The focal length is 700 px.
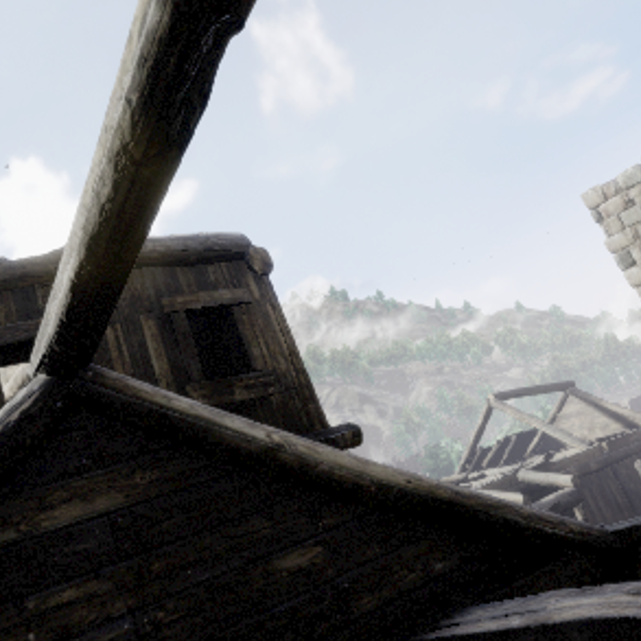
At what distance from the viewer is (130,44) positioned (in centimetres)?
267

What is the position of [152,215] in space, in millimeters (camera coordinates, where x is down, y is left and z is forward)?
(-554, 896, 3583)

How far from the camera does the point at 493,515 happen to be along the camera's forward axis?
6.40 metres

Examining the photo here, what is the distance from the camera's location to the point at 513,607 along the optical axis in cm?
516

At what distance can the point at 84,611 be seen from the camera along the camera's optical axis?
4619 millimetres

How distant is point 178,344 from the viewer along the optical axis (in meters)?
8.66

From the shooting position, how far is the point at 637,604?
421cm

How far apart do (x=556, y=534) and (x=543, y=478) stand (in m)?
21.8

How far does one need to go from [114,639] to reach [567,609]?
8.78 ft

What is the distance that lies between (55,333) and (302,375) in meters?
5.14

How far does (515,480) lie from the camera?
93.0 feet

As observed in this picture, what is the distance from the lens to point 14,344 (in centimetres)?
753

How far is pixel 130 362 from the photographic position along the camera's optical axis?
324 inches

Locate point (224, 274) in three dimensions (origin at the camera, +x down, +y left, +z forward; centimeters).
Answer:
(-65, 134, 950)

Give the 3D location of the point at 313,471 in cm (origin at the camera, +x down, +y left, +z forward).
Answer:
(111, 9, 577)
